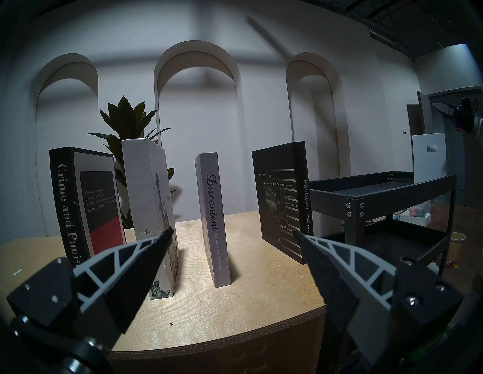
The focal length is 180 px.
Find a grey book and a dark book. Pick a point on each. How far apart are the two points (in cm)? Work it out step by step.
Grey book: pixel (205, 161), depth ≈ 29.6 cm
Dark book: pixel (280, 165), depth ≈ 38.2 cm
Difference across the image ≈ 14.3 cm
Depth difference = 38.2 - 29.6 = 8.6 cm
Distance = √(difference across the image² + depth difference²) = √(14.3² + 8.6²) = 16.7 cm
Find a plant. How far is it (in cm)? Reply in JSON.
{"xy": [128, 121], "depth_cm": 119.4}
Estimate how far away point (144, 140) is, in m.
0.270
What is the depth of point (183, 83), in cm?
172.6
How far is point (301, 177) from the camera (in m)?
0.347
